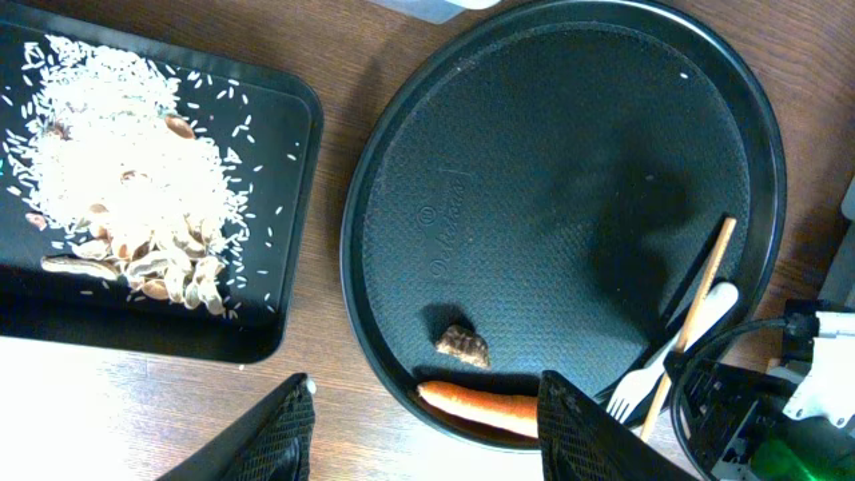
The camera's distance to the shallow black tray at pixel (575, 140) comes out to 32.5 centimetres.
Straight-line range from the fingertips to the cream fork: 36.2 centimetres.
For the tool tip to get to the carrot, move it 6.0 centimetres right, 20.4 centimetres down and 18.1 centimetres forward.
To grasp the shallow black tray at pixel (575, 140), the jaws have to slide right.
